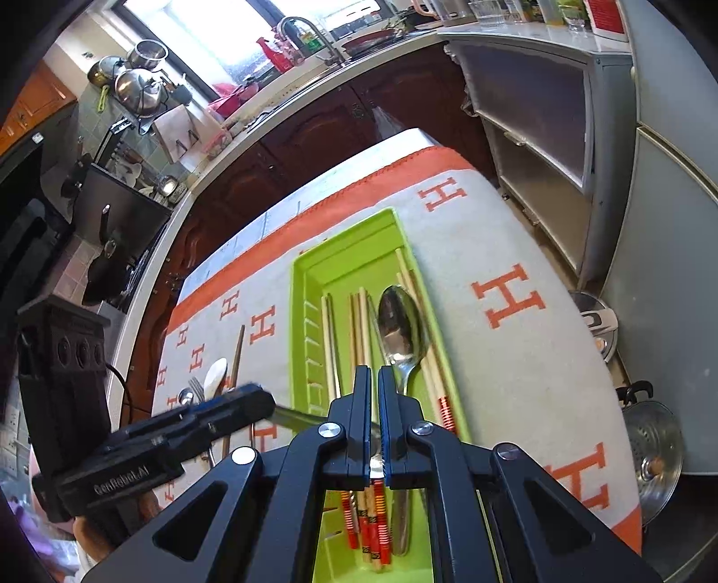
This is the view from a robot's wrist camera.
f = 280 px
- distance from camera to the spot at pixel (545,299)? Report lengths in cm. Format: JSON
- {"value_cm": 17.9}
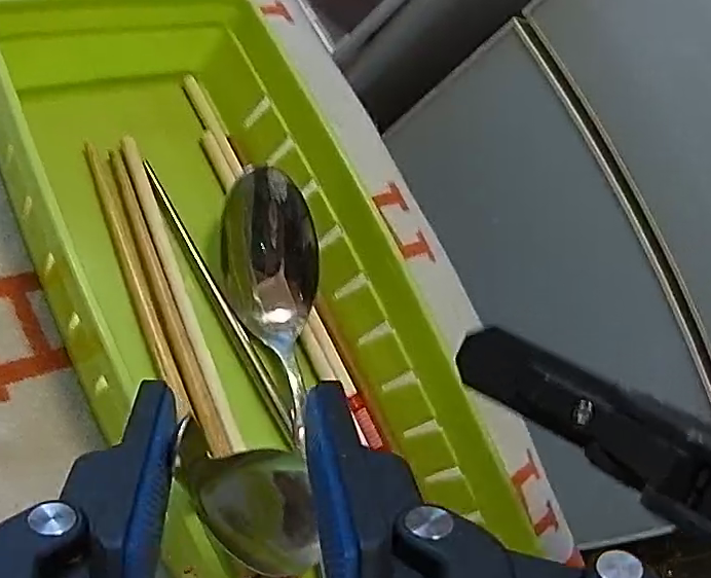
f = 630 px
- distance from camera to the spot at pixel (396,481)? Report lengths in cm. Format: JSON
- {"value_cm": 9.7}
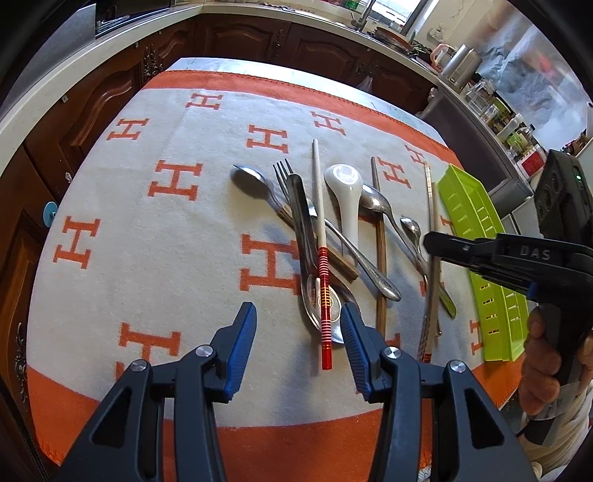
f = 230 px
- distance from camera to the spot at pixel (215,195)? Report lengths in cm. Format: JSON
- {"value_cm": 18.3}
